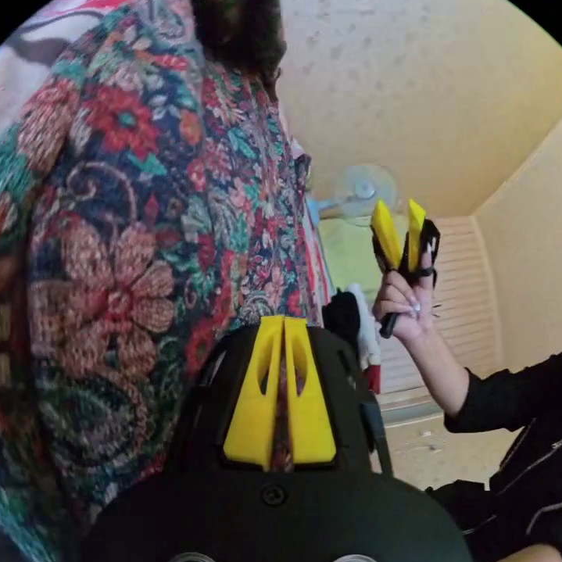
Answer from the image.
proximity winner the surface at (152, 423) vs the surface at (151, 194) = the surface at (152, 423)
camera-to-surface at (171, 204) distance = 150 mm
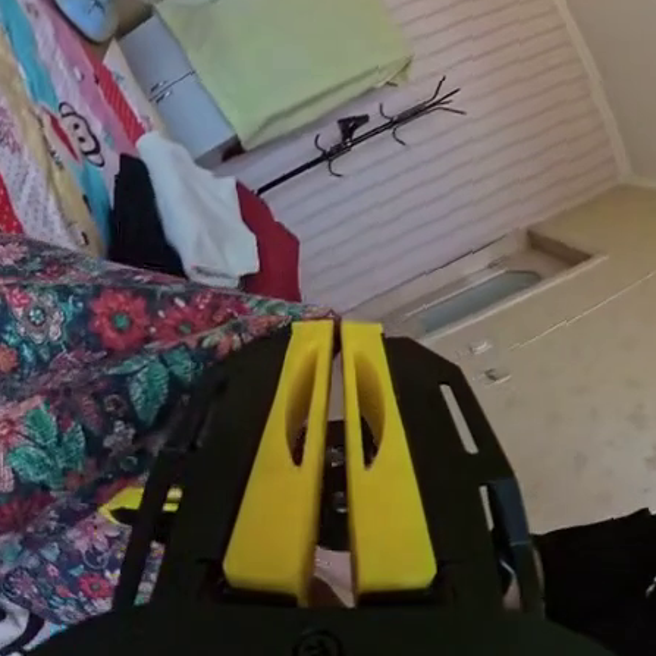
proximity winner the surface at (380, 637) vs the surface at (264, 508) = the surface at (380, 637)
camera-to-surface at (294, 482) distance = 74 mm
